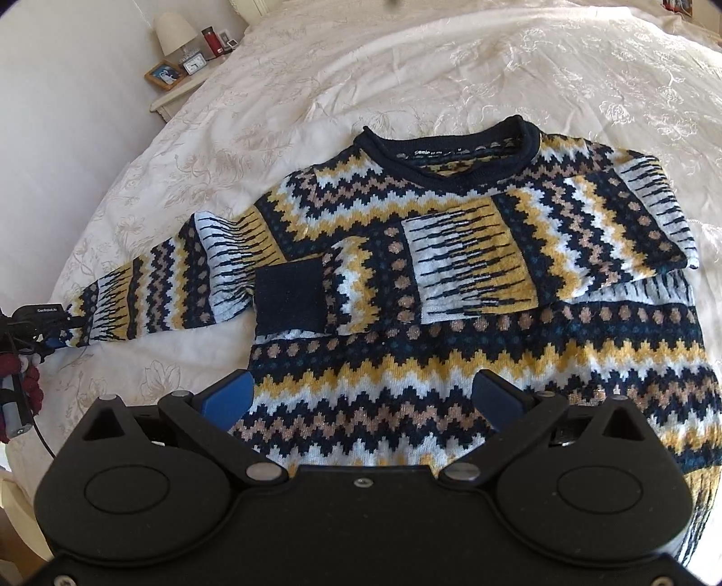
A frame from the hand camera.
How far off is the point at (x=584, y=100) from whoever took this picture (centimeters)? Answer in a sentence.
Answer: The point at (x=584, y=100) is at a depth of 32.2 cm.
